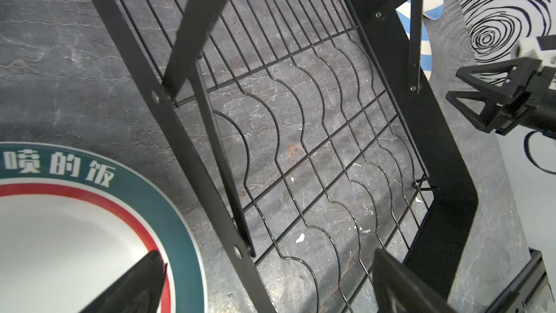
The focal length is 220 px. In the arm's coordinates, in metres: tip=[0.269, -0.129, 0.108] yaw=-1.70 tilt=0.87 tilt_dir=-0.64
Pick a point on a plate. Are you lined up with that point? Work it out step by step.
Plate: at (57, 218)
Spot straight below the gripper: (204, 227)
Gap right in the picture ≈ -0.090 m
Gap up in the picture ≈ 0.011 m
Picture right, in the arm's axes = (cos(yaw), sin(yaw)) = (cos(-1.70), sin(-1.70)) = (-0.129, -0.992)
Picture up, in the arm's axes = (-sin(yaw), cos(yaw)) = (0.992, -0.129)
Move = gap right × picture right + gap up × picture up = -0.090 × (-0.129, -0.992) + 0.011 × (0.992, -0.129) = (0.023, 0.088) m
New position = tip + move = (0.269, -0.129) + (0.023, 0.088) = (0.292, -0.041) m
Length of the move = √(0.023² + 0.088²) = 0.091 m
Lined up (within 0.02 m)? 0.091 ≥ 0.02, so no
